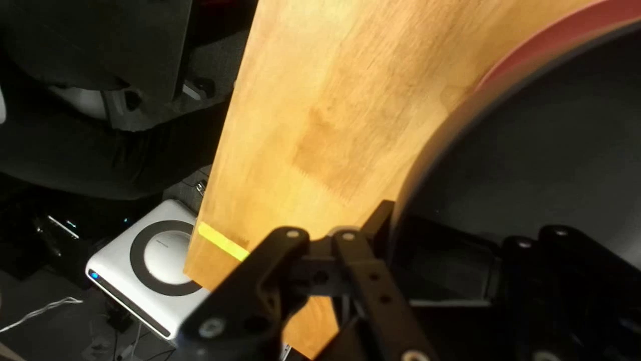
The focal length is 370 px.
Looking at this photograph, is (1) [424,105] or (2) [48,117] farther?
(2) [48,117]

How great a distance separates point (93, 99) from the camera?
88.6cm

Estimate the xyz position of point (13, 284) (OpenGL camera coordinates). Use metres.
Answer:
(-1.696, -0.560, -2.017)

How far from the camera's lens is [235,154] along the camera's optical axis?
0.379m

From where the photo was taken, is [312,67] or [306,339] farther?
[312,67]

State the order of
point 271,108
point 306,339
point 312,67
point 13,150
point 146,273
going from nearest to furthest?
point 306,339 → point 312,67 → point 271,108 → point 13,150 → point 146,273

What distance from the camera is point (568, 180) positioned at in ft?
0.505

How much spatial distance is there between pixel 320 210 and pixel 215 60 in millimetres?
1016

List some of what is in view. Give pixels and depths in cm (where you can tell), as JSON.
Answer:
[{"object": "peach bowl", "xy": [580, 30]}, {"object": "black bowl", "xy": [540, 155], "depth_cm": 15.0}]

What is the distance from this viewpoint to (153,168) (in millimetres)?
850

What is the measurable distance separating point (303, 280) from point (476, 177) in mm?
92

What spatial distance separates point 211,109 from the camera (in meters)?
0.957

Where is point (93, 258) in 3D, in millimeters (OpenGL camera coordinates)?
(-879, -292, -1409)

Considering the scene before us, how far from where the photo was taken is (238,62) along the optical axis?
1.199 meters

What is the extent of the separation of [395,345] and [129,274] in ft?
5.188

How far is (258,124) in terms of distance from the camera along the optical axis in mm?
347

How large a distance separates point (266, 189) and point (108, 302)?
2204 mm

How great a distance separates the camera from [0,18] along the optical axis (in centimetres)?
61.1
